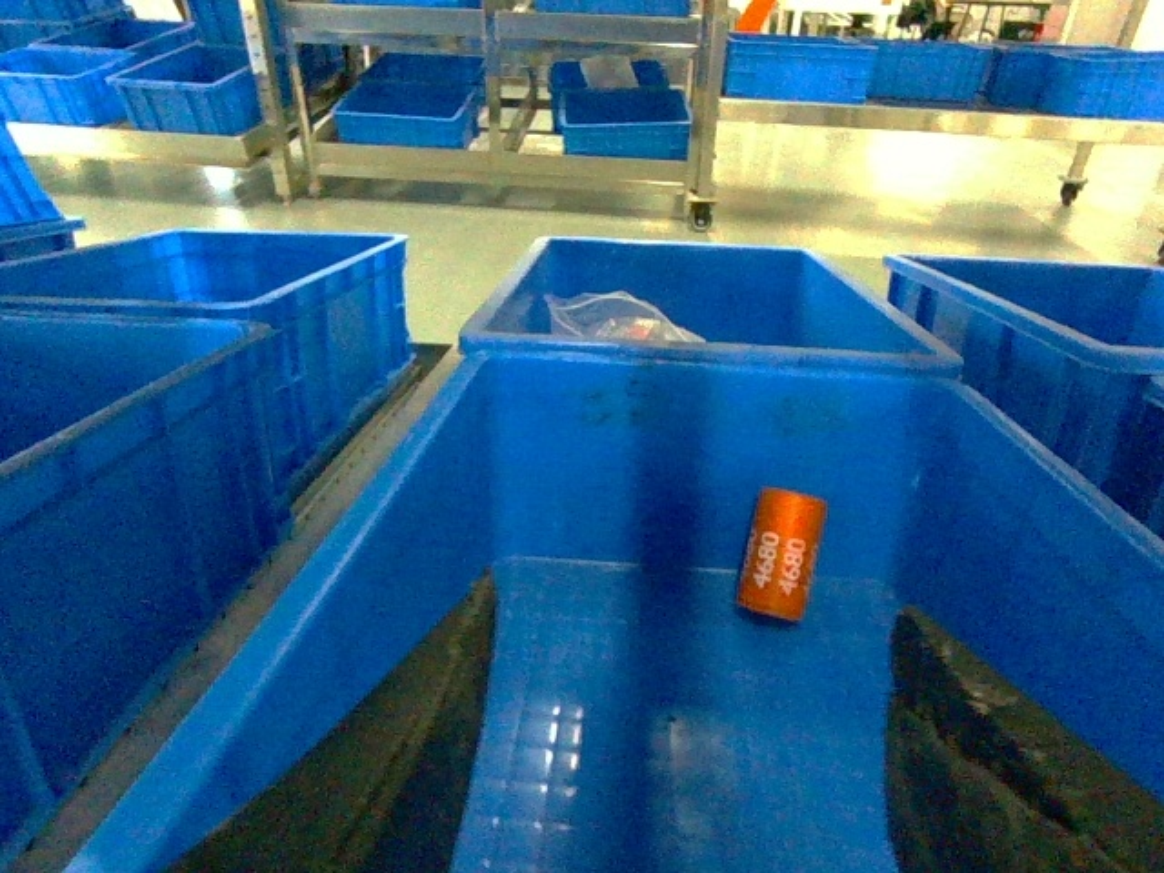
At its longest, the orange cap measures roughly 0.082 metres.
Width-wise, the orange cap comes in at 0.042 metres.
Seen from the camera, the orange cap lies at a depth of 0.457 metres.
